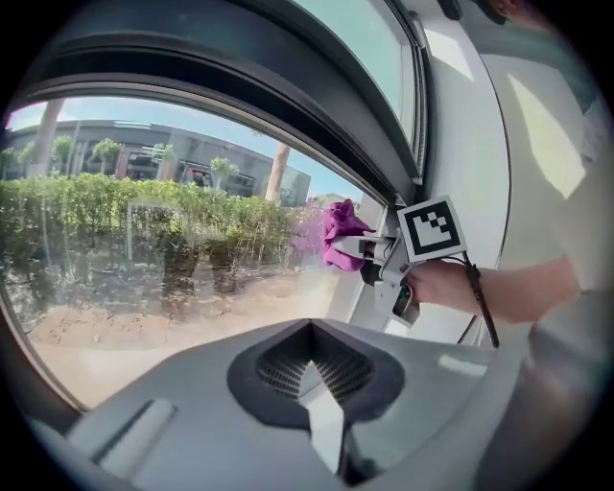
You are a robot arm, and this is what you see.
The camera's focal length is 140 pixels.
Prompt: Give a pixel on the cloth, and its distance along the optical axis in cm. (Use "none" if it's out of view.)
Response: 338,230, 24 centimetres

